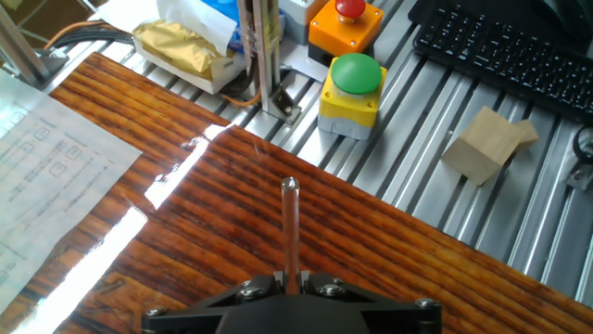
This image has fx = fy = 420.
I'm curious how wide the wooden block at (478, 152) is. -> Approximately 5.6 cm.
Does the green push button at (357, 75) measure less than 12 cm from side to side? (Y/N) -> Y.
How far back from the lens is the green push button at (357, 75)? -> Approximately 48.7 cm.
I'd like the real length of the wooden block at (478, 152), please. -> Approximately 8.2 cm.
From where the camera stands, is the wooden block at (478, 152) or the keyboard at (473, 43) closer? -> The wooden block.
